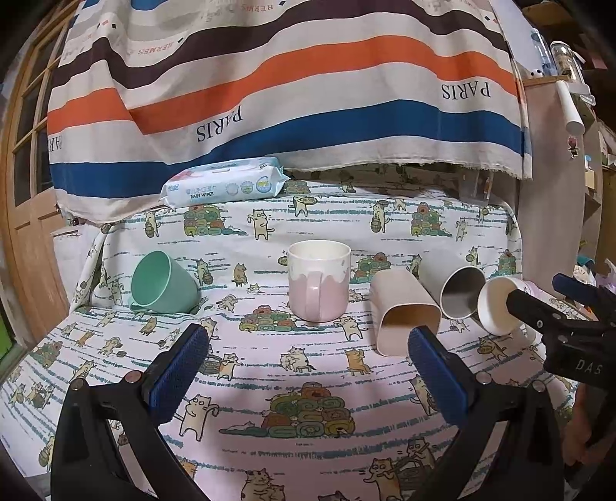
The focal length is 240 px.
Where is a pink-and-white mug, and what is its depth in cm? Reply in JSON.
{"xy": [319, 280], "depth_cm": 26.9}
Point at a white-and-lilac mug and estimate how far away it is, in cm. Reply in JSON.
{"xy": [500, 304], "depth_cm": 24.7}
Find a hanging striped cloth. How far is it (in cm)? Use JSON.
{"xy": [289, 84], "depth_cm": 34.0}
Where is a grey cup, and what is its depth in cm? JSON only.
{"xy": [456, 283], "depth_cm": 33.8}
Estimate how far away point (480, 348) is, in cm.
21.9
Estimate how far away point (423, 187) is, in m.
0.488
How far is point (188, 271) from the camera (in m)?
0.378
